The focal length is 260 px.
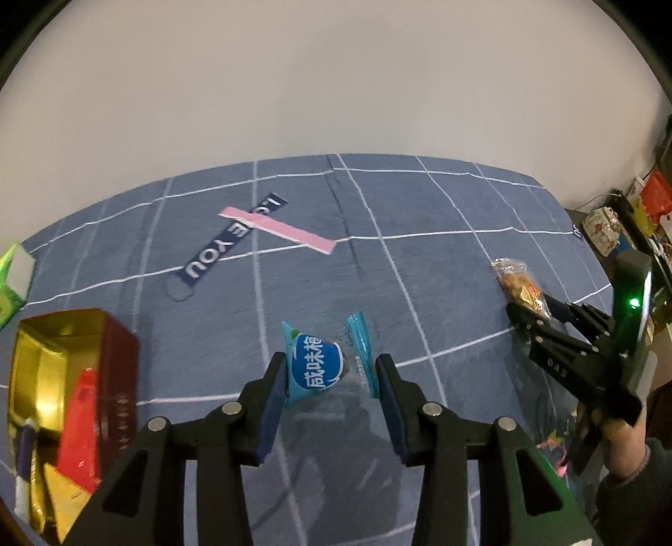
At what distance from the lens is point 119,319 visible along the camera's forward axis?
18.3cm

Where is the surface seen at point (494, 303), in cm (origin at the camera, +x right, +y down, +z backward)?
(16.3, 1.3, -22.0)

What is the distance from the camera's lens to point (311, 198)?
275 millimetres

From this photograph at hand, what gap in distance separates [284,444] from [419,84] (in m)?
0.43

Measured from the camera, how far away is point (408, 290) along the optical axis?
221mm

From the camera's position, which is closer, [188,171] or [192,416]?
[192,416]

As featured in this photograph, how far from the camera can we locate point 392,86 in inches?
10.19

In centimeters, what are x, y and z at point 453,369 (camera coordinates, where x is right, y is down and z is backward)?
(9.8, 6.4, -18.4)

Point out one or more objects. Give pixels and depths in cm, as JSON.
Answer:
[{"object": "tin", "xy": [116, 357], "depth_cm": 13.6}, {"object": "blue candy", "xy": [315, 366], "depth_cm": 10.5}]

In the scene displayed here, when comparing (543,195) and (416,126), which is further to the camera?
(543,195)

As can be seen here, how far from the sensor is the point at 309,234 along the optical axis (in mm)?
246

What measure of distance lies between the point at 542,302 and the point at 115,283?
17.57 inches

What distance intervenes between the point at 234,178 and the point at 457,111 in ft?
1.14

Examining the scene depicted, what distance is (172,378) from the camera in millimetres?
164

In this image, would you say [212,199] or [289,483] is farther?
[212,199]

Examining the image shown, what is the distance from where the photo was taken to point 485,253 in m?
0.25

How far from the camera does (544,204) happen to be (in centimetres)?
34.4
